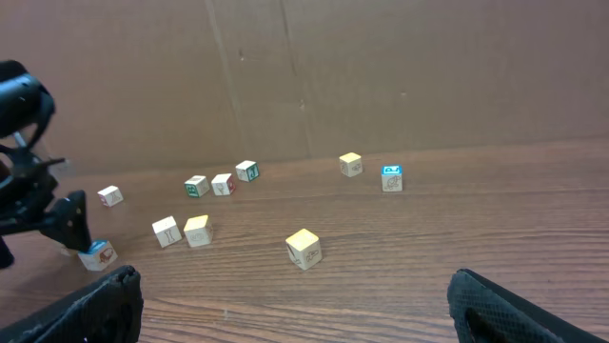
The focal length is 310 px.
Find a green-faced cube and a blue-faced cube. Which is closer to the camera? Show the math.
Green-faced cube: at (197, 185), depth ≈ 56.7 cm
Blue-faced cube: at (392, 171), depth ≈ 46.9 cm
Compare the depths: 46.9 < 56.7
Answer: blue-faced cube
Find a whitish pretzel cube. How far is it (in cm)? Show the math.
Location: (303, 244)
Opposite edges: (295, 234), (314, 264)
Size in pixels = √((314 − 295)² + (264 − 234)²) = 36 px
Physical size ≈ 4.1 cm
Distance = focal length × physical size ÷ size in pixels = 310 × 4.1 ÷ 36 = 35.3 cm
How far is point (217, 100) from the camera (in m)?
0.645
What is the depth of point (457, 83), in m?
0.521
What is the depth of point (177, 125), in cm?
70.3
